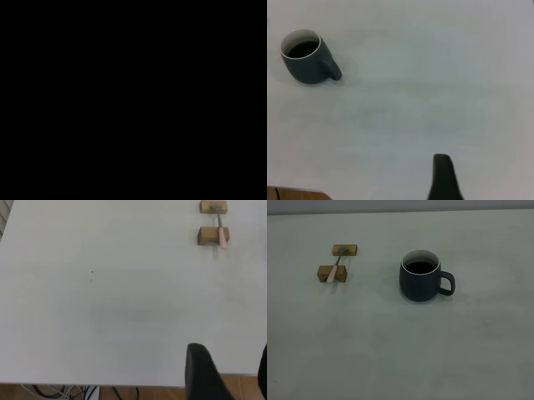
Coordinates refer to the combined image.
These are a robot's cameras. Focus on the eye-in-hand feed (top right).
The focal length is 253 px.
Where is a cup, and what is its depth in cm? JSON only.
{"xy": [307, 62], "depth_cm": 50.3}
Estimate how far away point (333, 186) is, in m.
0.455
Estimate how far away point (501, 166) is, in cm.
47.5
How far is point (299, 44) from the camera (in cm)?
54.3
